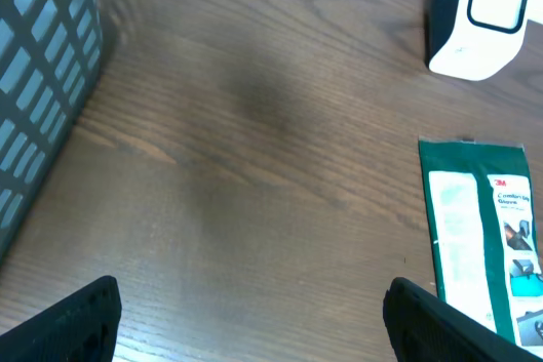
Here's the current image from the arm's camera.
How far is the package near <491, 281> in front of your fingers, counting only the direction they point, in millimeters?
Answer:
Roughly 190 mm
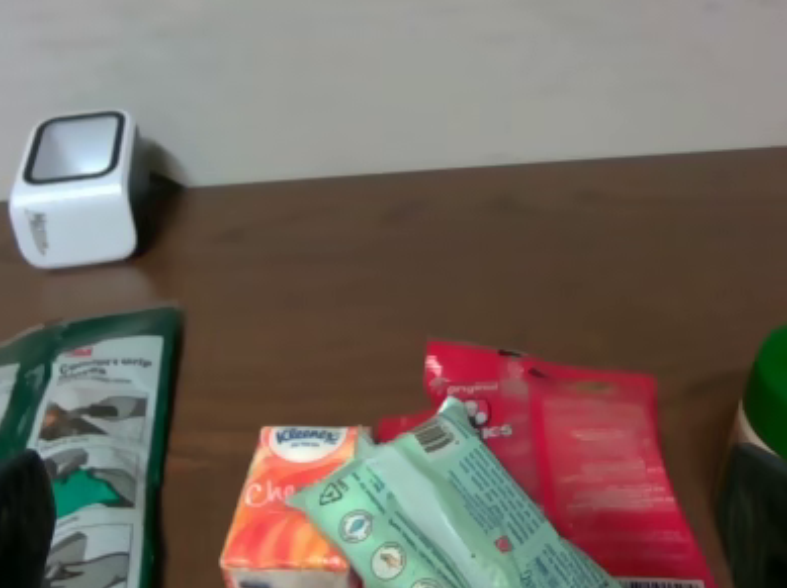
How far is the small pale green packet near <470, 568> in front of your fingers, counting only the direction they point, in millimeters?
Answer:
Roughly 80 mm
